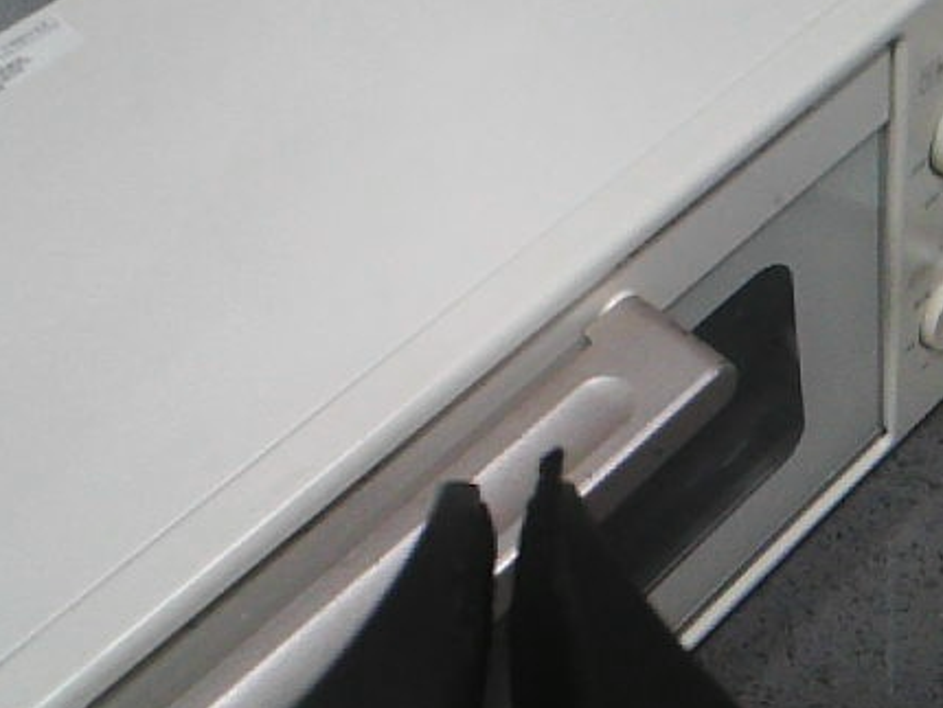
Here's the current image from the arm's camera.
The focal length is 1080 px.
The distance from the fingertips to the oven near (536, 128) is 12 cm.
